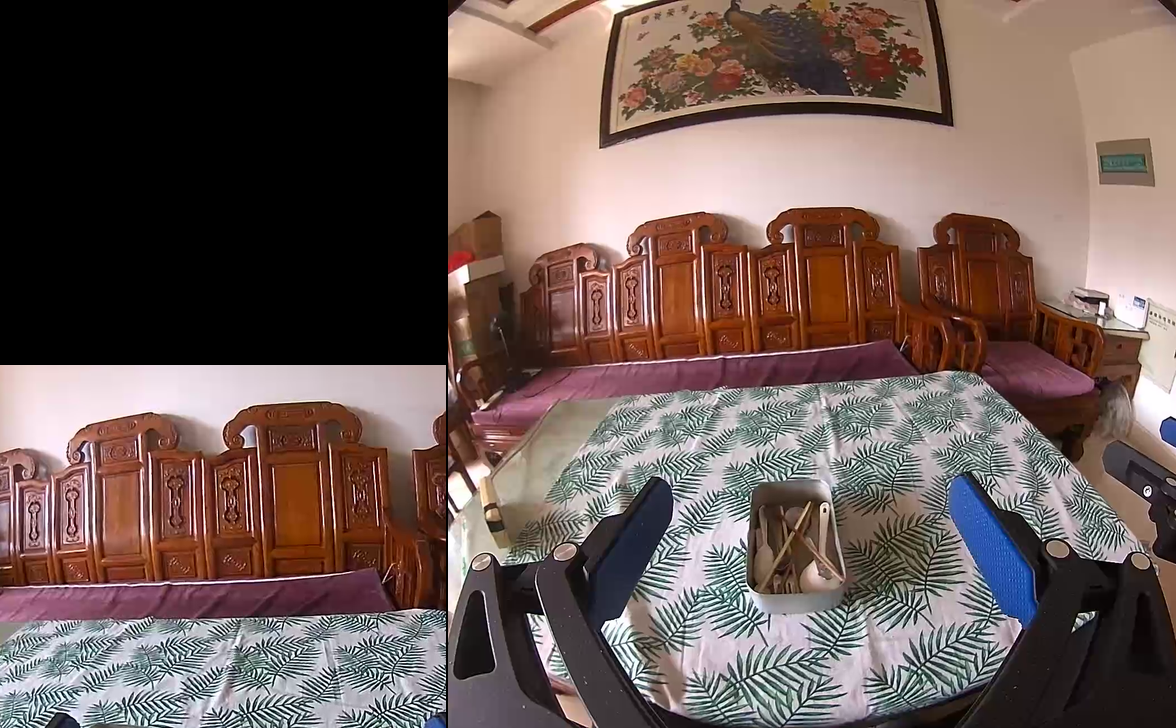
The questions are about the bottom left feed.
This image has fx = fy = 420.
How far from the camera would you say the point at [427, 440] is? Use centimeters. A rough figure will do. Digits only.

146

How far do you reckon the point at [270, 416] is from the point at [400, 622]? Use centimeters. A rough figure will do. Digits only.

98

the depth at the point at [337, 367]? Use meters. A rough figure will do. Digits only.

1.48

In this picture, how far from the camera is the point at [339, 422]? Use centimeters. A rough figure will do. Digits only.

148

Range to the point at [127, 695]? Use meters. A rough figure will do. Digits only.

0.69

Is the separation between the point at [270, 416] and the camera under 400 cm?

Yes.

